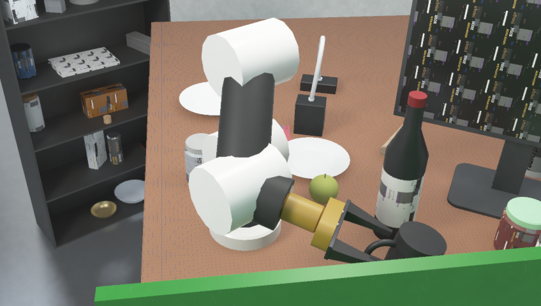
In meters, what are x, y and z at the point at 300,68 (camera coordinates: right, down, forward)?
(0.091, -0.255, 1.745)

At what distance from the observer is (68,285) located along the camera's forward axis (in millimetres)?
2178

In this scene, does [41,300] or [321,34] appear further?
[41,300]

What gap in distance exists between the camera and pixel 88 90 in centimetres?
233.4

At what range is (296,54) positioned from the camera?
3.008 ft

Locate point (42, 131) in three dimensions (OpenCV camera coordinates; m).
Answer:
(-0.865, -0.083, 2.193)

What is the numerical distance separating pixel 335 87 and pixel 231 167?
841 millimetres

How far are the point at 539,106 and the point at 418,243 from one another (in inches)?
19.48

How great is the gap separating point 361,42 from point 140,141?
3.715 feet

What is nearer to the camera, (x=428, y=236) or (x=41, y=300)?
(x=428, y=236)

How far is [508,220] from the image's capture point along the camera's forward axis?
3.435ft

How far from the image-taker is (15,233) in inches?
94.88

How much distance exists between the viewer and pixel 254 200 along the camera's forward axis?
0.816 m

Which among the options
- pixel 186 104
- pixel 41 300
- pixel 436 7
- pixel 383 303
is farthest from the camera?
pixel 41 300

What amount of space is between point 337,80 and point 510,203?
686 mm

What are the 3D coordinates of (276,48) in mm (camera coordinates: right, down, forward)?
(9, -161, 891)

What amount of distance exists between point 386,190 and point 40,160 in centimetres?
171.6

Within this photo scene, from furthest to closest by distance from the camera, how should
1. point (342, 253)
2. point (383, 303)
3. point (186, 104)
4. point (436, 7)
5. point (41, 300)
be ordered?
point (41, 300) > point (186, 104) > point (436, 7) > point (342, 253) > point (383, 303)

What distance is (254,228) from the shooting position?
1.078 metres

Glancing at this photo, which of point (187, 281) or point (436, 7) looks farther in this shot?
point (436, 7)

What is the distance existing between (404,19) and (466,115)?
1035mm

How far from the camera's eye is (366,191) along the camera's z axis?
124.2 cm

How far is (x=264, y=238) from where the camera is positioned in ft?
3.509
